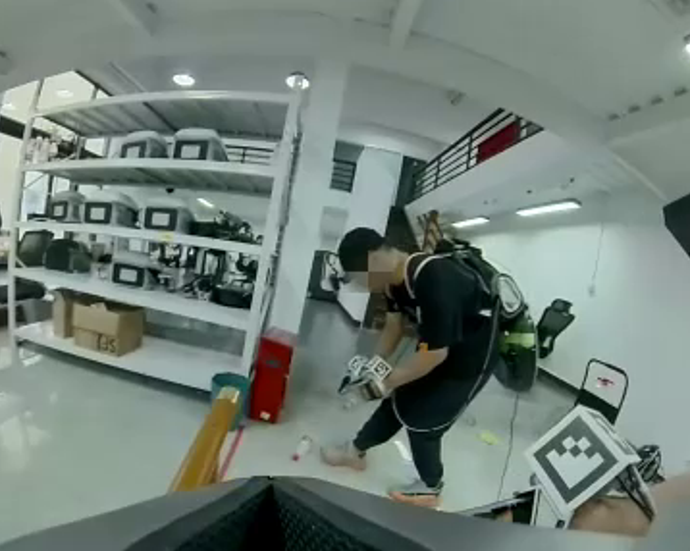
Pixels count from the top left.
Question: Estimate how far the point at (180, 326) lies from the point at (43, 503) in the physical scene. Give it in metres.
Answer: ~1.87 m

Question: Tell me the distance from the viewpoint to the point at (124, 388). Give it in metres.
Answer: ~1.39 m

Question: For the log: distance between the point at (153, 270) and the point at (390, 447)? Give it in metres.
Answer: ~1.96 m

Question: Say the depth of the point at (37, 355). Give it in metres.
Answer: ~1.34 m

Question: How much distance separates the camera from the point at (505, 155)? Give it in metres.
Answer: ~3.89 m

